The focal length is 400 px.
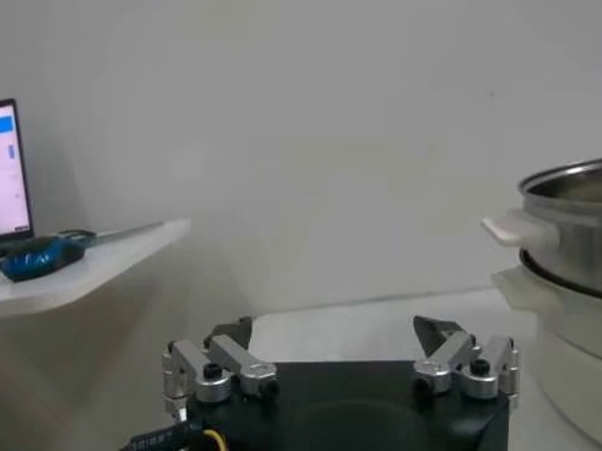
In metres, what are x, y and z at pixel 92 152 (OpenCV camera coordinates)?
(-0.387, -0.135, 0.759)

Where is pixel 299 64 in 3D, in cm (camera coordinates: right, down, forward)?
(-0.1, -26.4, 66.3)

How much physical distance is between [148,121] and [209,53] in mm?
163

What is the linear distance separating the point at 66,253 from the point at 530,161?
0.67 metres

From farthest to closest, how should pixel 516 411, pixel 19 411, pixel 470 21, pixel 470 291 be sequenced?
pixel 19 411 → pixel 470 291 → pixel 470 21 → pixel 516 411

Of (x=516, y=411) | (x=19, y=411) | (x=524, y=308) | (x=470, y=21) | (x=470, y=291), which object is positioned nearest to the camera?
(x=524, y=308)

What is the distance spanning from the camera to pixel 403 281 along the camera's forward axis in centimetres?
71.4

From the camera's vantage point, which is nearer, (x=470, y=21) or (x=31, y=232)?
(x=470, y=21)

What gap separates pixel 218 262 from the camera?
76.6cm

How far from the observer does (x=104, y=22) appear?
2.306 feet

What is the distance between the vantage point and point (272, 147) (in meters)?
0.70

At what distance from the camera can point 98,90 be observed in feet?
2.40

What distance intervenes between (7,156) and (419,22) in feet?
2.36

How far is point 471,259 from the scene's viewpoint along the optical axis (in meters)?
0.69

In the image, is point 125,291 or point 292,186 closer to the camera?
point 292,186

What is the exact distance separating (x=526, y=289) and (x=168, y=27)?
668 millimetres

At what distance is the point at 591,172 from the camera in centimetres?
44.5

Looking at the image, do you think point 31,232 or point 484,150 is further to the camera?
point 31,232

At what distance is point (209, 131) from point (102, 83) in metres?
0.21

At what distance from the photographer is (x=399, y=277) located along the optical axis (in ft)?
2.34

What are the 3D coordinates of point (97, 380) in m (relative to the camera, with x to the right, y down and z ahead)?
(-0.439, 0.335, 0.872)

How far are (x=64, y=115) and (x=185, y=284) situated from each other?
0.38 m

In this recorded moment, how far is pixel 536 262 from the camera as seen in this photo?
1.210 feet
